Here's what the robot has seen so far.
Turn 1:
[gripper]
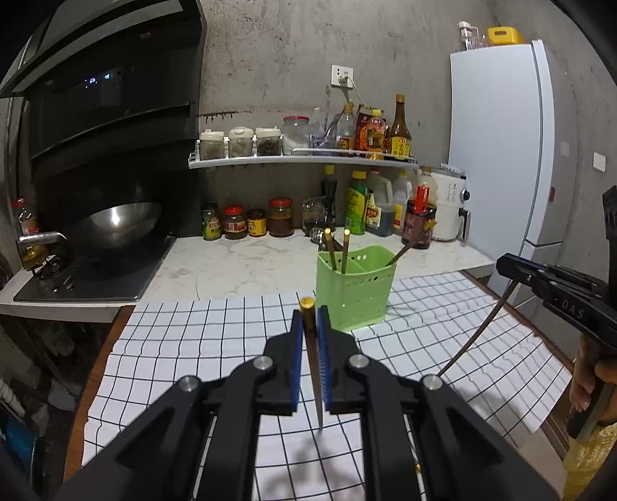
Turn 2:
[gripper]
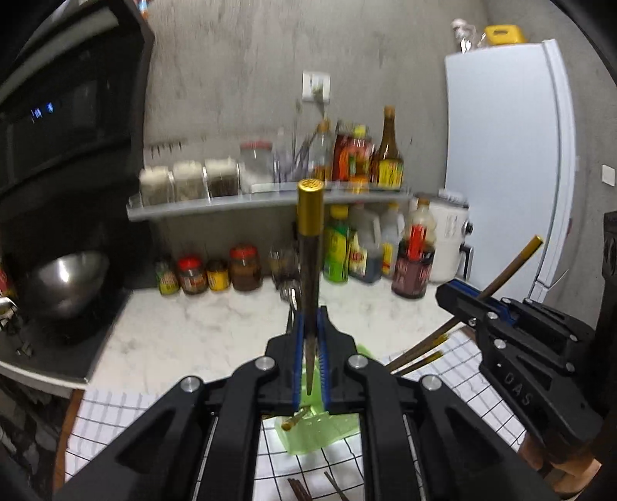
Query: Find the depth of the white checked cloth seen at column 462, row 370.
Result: It's 0.390m away.
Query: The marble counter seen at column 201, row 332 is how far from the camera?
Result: I'd say 0.519m.
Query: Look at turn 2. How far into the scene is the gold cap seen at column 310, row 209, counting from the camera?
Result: It's roughly 0.071m from the lens.
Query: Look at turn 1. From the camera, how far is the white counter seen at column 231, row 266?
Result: That's 0.647m.
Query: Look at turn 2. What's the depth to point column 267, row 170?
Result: Roughly 0.572m from the viewpoint.
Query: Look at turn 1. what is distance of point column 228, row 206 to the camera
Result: I'd say 0.791m.
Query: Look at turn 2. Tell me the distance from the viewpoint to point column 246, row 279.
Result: It's roughly 0.676m from the lens.
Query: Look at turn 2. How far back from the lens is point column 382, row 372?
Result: Roughly 0.072m from the viewpoint.
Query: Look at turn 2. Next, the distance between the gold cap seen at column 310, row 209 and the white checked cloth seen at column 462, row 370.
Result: Looks like 0.527m.
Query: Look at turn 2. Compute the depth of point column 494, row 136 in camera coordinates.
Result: Its depth is about 0.534m.
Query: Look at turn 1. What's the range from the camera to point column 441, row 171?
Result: Point column 441, row 171 sits about 0.758m away.
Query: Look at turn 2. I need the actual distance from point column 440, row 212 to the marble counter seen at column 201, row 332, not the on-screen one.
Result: Close to 0.748m.
